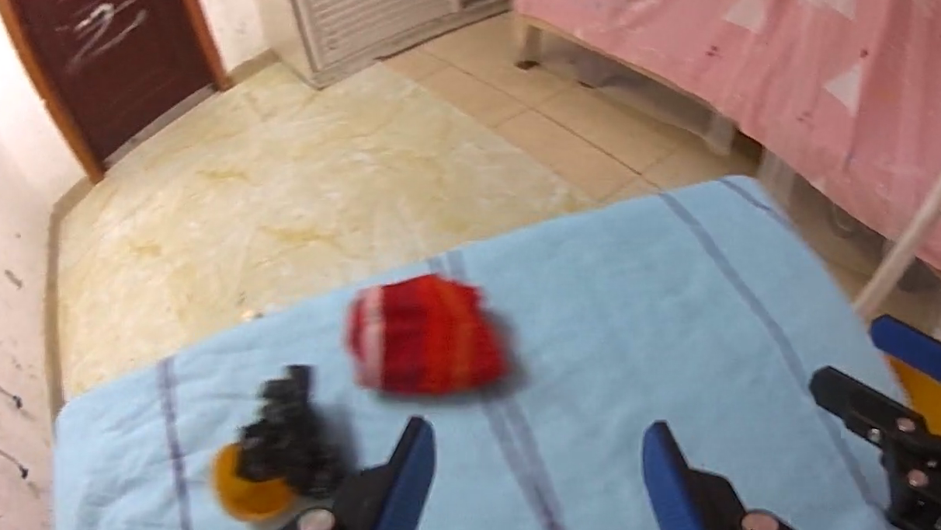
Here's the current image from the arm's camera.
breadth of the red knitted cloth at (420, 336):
7.5cm
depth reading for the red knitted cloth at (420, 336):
24.2cm
